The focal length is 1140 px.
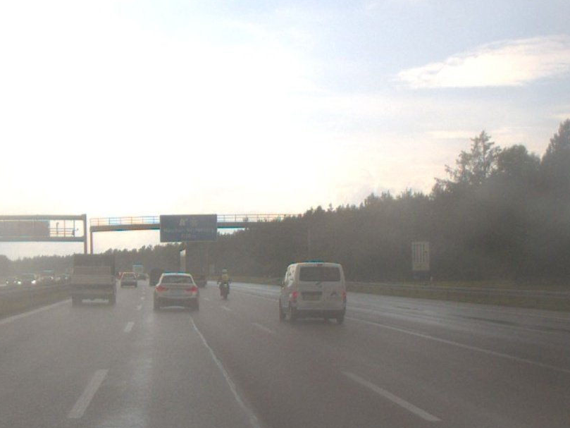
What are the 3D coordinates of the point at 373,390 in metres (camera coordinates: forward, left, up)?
(15.44, -1.18, -2.27)

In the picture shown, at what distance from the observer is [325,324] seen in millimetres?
34067

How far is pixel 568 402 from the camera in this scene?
1404 centimetres

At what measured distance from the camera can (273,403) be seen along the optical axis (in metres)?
13.8

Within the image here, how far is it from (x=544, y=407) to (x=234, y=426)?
14.4ft

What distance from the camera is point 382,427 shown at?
11.2 m

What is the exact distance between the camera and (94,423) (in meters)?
11.6

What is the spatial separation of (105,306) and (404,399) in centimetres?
3820

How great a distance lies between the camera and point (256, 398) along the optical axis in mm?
13970

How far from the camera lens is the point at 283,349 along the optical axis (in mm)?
33796

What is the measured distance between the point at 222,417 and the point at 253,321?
2206 centimetres

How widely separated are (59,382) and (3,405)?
3120 mm

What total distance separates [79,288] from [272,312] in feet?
63.6

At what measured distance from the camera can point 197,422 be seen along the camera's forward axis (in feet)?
38.7

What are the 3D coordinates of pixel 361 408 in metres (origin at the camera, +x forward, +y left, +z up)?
(13.14, -0.87, -2.13)

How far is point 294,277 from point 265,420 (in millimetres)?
23480

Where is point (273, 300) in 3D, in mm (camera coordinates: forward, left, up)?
(34084, 362, -2471)

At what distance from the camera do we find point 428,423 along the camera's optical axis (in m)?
12.0
